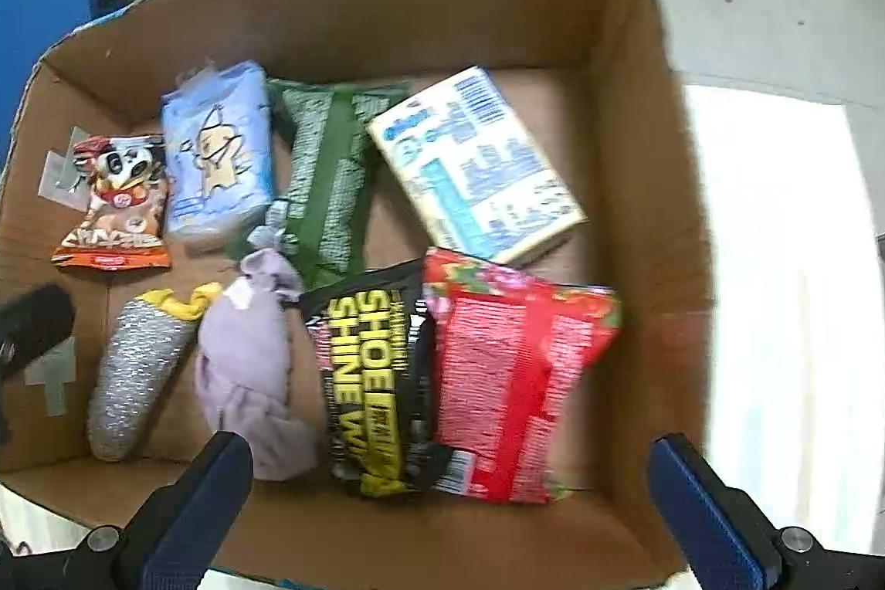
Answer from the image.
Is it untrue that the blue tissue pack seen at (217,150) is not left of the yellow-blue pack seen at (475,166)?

Yes.

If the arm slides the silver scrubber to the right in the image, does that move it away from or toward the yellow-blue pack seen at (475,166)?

Toward.

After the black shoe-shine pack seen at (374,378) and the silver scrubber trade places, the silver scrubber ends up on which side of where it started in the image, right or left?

Right.

